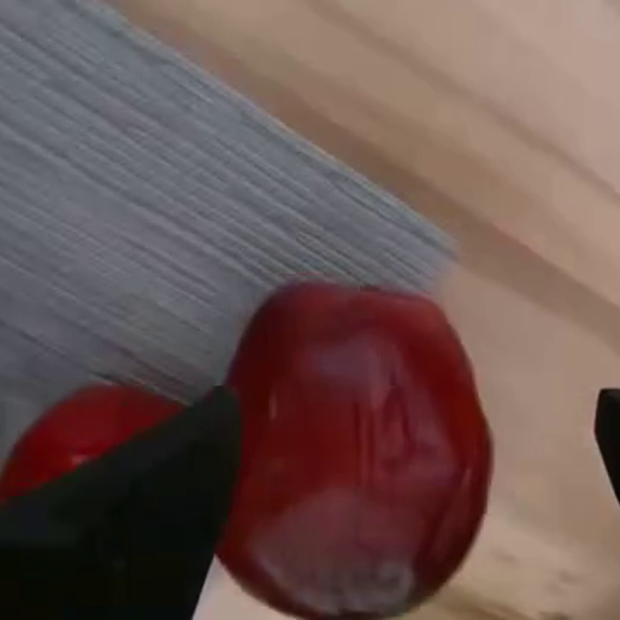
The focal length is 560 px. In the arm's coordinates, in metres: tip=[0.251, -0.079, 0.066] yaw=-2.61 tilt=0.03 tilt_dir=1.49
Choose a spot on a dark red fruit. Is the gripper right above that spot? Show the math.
Dark red fruit: pixel (362, 488)
Where the gripper would land: (421, 337)
Error right in the picture ≈ -0.014 m
Error up in the picture ≈ -0.030 m
Picture right, in the arm's axes = (cos(yaw), sin(yaw)) = (cos(-2.61), sin(-2.61)) = (-0.862, -0.507)
Picture up, in the arm's axes = (-sin(yaw), cos(yaw)) = (0.507, -0.862)
Move = error right × picture right + error up × picture up = -0.014 × (-0.862, -0.507) + (-0.030) × (0.507, -0.862) = (-0.003, 0.033) m
Goal = tip + move = (0.251, -0.079) + (-0.003, 0.033) = (0.248, -0.046) m
Distance to move = √((-0.003)² + 0.033²) = 0.033 m
Lined up (within 0.02 m)? 0.033 ≥ 0.02, so no
